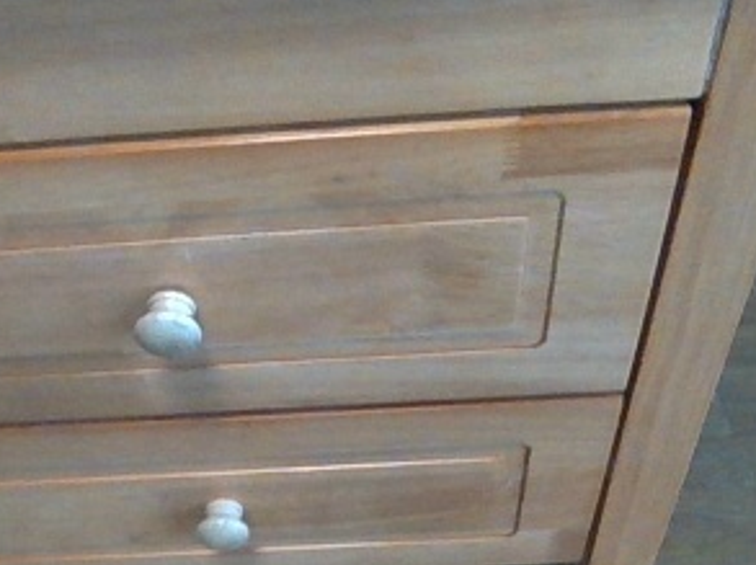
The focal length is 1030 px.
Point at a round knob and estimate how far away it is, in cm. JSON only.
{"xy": [171, 334], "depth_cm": 39.3}
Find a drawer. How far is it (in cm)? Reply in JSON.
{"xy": [439, 259], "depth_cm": 38.7}
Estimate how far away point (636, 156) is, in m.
0.351
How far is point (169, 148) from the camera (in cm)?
34.9
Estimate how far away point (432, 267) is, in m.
0.390
